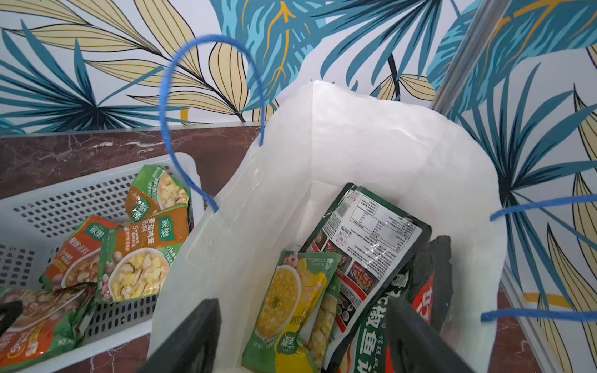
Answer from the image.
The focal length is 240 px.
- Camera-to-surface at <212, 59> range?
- 520 mm
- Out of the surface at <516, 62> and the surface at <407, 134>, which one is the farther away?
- the surface at <516, 62>
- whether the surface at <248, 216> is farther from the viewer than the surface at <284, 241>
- nope
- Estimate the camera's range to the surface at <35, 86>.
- 546 mm
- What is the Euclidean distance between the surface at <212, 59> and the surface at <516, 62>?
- 599 mm
